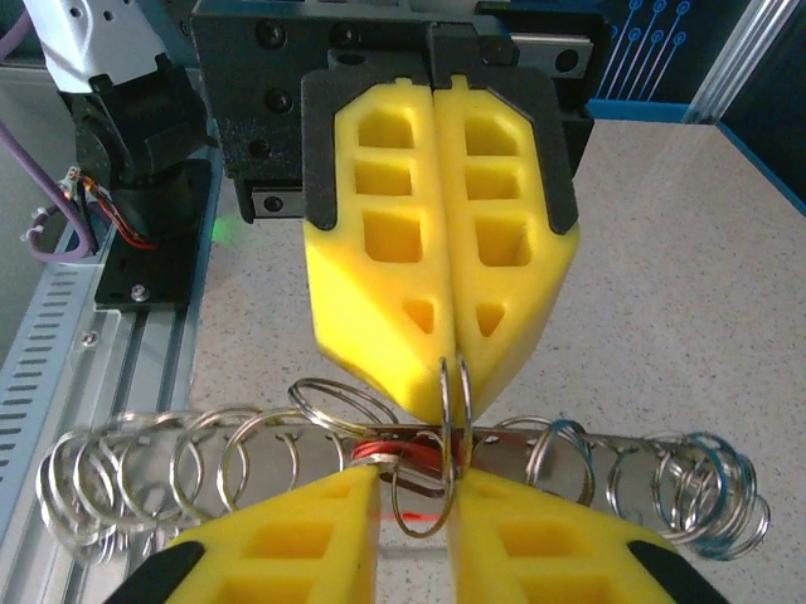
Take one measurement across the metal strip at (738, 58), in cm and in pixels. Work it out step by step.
Physical size ≈ 5.4 cm
Endpoints: (723, 48), (753, 68)
Size in pixels = √((753 - 723)² + (68 - 48)²) = 36 px
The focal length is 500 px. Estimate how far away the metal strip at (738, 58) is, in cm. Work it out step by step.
Distance = focal length × physical size / size in pixels = 500 × 5.4 / 36 = 75.0 cm
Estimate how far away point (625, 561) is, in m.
0.058
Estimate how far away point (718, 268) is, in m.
0.526
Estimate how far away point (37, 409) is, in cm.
33.3
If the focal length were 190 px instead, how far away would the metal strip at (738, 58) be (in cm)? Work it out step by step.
Distance = focal length × physical size / size in pixels = 190 × 5.4 / 36 = 28.5 cm
